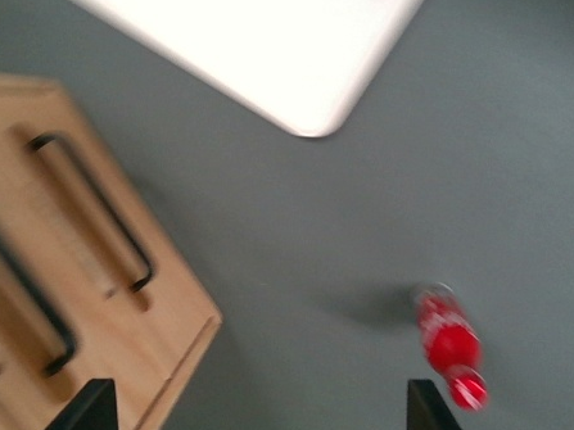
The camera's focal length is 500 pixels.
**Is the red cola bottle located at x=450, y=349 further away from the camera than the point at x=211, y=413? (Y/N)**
N.

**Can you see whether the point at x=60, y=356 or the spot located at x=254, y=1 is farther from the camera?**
The spot located at x=254, y=1 is further.

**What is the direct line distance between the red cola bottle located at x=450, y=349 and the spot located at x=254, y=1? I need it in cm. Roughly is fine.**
About 41 centimetres.

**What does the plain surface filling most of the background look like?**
Smooth and grey

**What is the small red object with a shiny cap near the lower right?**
A bottle

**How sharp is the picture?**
It is rather soft and blurry, with little fine detail visible.

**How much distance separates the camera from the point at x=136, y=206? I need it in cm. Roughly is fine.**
57 centimetres or so.

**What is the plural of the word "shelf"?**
Shelves

